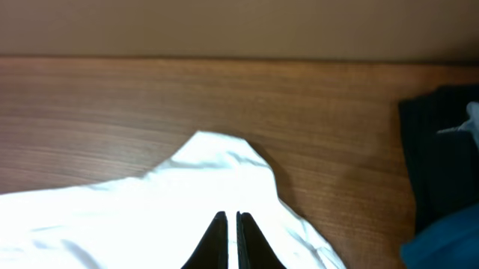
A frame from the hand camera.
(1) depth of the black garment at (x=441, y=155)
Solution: 19.1 centimeters
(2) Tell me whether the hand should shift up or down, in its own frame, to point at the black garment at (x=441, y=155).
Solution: down
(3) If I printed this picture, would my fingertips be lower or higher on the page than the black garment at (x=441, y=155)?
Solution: lower
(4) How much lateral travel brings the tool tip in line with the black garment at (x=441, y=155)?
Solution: 16.2 centimeters to the right
